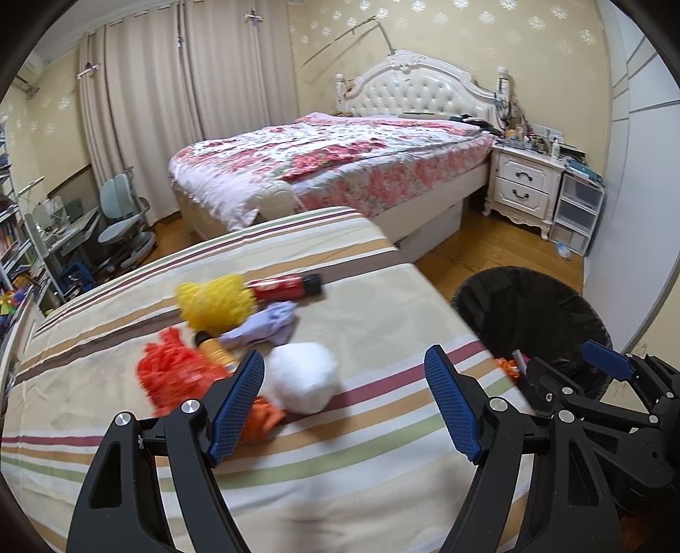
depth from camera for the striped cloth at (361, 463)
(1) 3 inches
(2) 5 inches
2
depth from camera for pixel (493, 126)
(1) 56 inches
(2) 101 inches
1
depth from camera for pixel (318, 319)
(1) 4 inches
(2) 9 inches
2
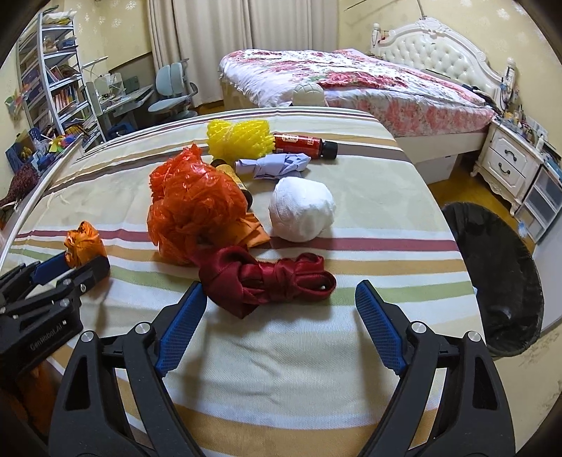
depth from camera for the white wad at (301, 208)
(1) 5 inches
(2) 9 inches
1
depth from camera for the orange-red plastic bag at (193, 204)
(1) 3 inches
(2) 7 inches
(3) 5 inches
3
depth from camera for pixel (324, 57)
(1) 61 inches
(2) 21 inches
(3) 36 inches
1
